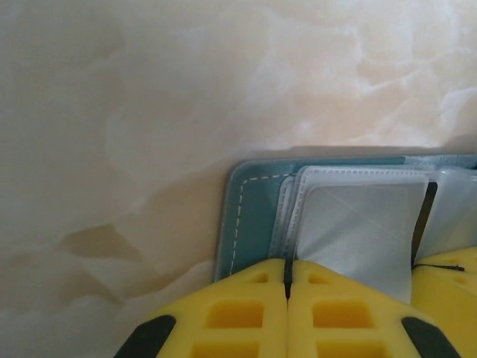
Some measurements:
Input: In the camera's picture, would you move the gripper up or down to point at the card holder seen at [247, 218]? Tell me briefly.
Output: That's a move up.
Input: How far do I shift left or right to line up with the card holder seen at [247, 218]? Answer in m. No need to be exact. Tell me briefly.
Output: From here, 0.01 m left.
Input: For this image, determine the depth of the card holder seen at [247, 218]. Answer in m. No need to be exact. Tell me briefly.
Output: Somewhere near 0.09 m.
